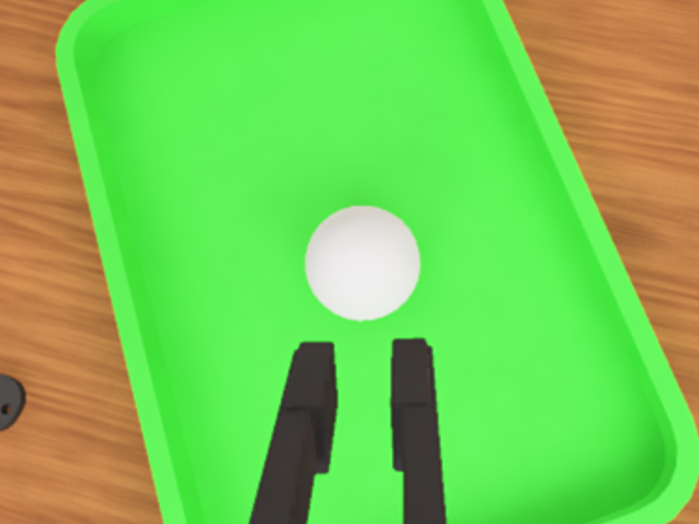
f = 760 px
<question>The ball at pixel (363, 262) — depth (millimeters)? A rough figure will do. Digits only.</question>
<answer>245</answer>
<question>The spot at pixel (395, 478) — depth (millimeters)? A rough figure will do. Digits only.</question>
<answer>265</answer>
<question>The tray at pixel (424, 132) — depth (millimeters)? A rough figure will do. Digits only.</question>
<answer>295</answer>
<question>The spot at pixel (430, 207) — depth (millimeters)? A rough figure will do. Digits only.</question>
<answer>287</answer>
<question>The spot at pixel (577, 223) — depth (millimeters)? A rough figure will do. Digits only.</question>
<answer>265</answer>
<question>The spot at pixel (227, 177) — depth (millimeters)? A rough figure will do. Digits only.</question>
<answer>305</answer>
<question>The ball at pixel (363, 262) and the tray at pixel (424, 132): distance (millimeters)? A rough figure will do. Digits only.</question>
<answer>76</answer>
